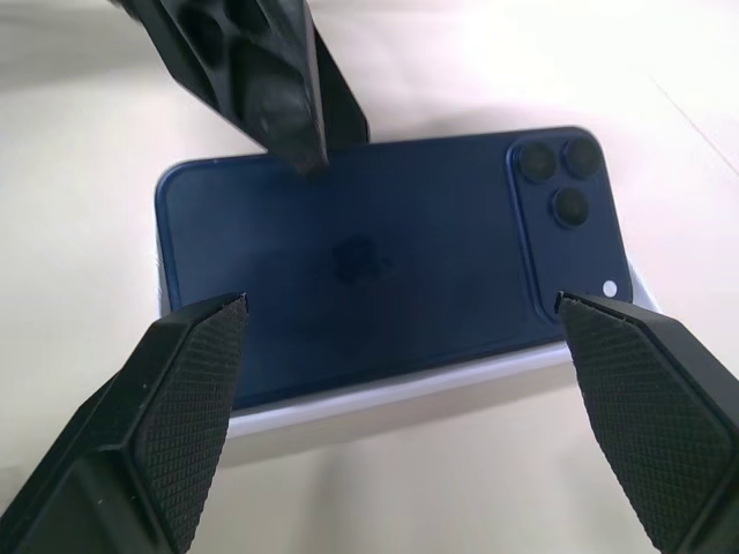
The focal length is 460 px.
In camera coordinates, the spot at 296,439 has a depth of 0.140m.
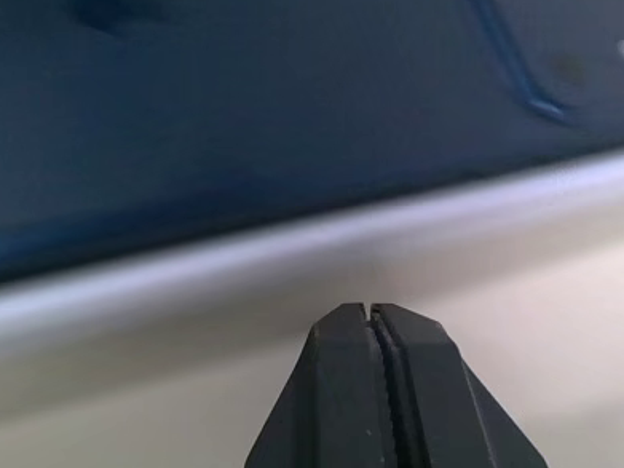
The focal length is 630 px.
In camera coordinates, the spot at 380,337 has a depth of 0.082m.
